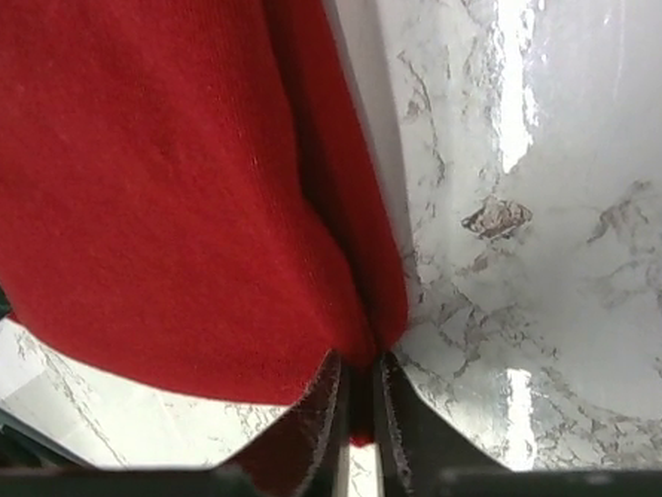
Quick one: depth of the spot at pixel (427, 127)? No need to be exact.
About 11 cm
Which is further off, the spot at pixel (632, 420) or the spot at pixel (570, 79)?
The spot at pixel (632, 420)
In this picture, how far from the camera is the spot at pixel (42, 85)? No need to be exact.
About 16 cm
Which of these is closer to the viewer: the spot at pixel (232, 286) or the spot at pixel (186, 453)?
The spot at pixel (232, 286)
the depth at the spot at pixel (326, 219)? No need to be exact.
About 13 cm
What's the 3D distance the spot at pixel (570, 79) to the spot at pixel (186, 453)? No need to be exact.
About 24 cm
